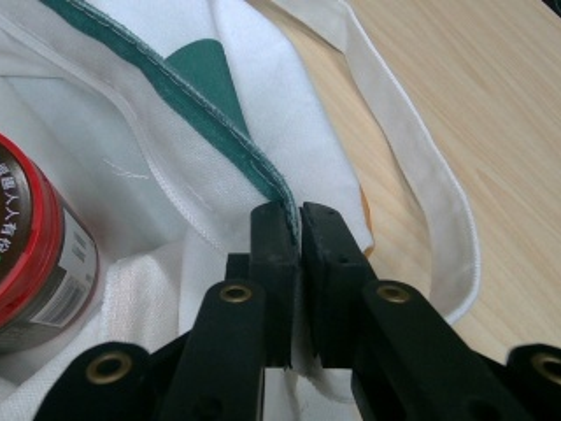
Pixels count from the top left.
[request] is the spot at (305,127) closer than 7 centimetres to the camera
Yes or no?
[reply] no
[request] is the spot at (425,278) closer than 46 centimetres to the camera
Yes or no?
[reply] yes
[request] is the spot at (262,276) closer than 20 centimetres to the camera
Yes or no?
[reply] yes
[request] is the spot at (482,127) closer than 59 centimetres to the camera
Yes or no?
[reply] yes
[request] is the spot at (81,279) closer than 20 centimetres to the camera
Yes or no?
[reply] yes
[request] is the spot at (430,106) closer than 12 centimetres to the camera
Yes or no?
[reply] no
